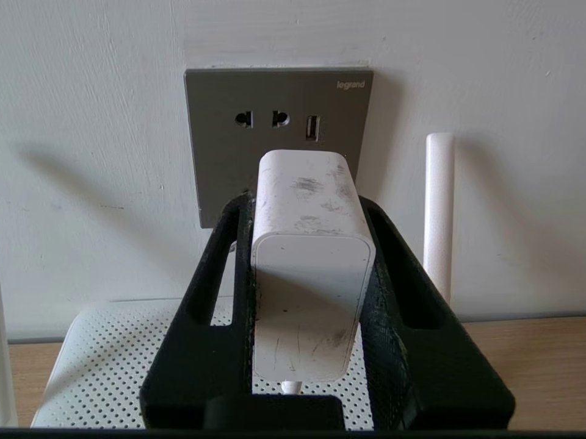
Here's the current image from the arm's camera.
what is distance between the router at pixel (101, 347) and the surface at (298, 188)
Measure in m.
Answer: 0.188 metres
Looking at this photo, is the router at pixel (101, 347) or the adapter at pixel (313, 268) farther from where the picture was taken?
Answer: the router
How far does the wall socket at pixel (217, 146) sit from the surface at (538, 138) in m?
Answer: 0.188 metres
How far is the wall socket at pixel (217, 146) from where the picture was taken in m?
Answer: 0.202 metres
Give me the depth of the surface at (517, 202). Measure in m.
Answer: 0.269 metres
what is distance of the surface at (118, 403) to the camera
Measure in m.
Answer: 0.203 metres
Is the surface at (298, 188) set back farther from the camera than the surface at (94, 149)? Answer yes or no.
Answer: no
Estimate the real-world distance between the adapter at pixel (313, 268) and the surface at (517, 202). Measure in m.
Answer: 0.224 metres
